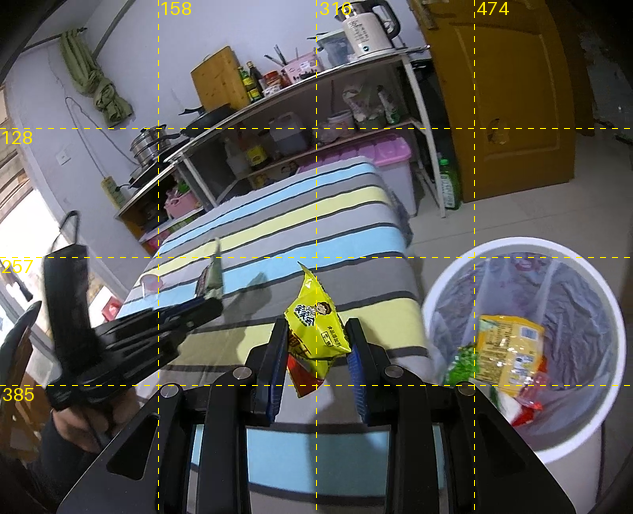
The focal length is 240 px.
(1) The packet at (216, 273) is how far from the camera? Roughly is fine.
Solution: 34 cm.
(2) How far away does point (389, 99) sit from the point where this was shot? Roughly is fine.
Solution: 88 cm.
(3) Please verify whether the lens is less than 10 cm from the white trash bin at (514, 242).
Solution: No.
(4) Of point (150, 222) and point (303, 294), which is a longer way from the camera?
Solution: Point (150, 222).
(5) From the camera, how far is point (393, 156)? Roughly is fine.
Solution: 86 cm.
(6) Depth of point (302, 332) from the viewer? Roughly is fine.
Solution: 11 cm.
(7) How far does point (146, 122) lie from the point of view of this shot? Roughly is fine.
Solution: 117 cm.
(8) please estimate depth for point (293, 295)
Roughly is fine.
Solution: 24 cm.
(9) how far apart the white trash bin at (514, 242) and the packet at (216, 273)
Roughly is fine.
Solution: 40 cm.
